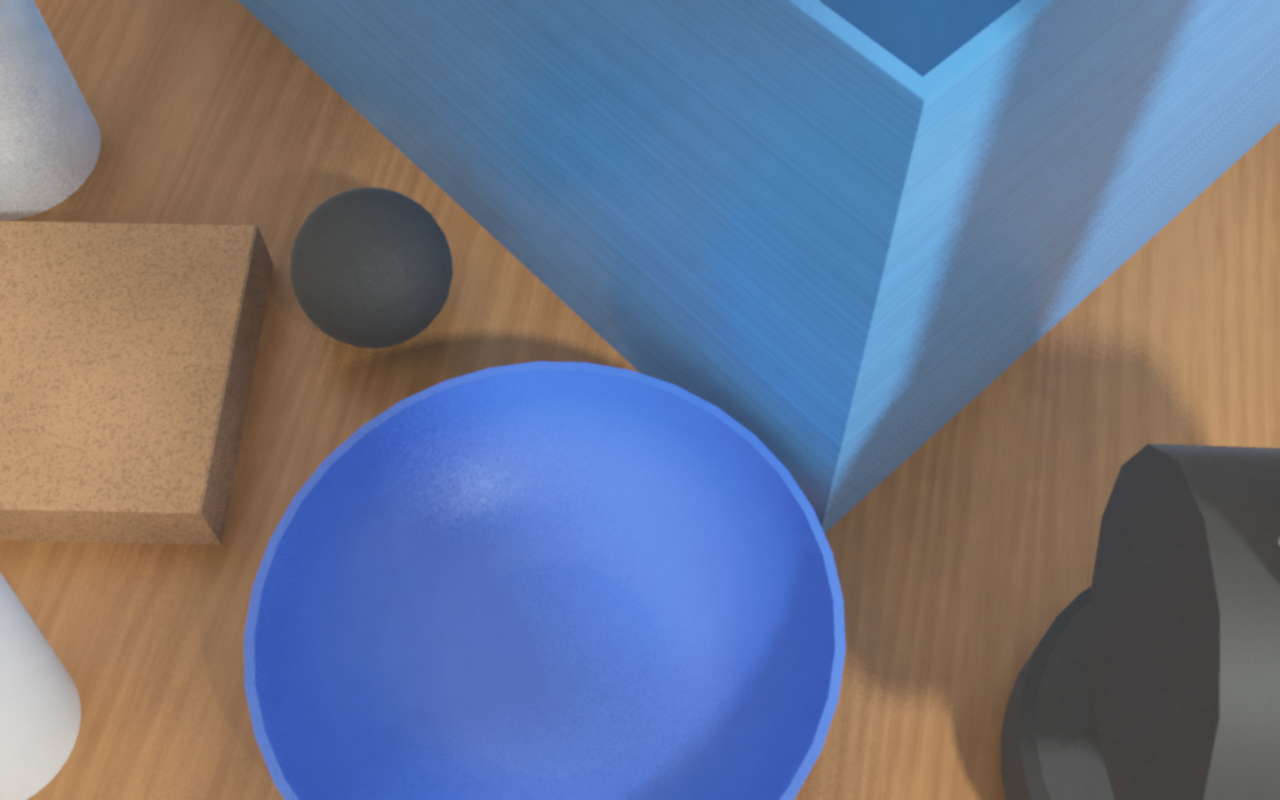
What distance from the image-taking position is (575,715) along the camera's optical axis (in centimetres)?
45.2

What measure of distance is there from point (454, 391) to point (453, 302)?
0.08 meters

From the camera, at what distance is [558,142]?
44.7 centimetres

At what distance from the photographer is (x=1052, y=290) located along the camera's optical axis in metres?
0.49

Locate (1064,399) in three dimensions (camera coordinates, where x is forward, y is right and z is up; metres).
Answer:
(0.511, 0.152, 0.000)

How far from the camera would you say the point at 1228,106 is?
0.49 m

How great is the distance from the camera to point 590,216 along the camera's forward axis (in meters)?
0.46

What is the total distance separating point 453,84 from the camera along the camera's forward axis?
0.48 m

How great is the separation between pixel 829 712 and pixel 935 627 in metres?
0.08

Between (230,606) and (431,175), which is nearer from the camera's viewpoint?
(230,606)

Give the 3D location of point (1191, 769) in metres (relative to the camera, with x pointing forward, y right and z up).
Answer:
(0.310, 0.119, -0.080)

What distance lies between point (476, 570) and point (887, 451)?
14.2 cm

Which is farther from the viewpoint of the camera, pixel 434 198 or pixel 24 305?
pixel 434 198

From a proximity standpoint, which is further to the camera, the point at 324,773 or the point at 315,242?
the point at 315,242

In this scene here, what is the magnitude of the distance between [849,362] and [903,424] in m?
0.08

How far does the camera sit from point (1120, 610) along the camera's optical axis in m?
0.36

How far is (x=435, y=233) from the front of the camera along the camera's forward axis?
0.50 metres
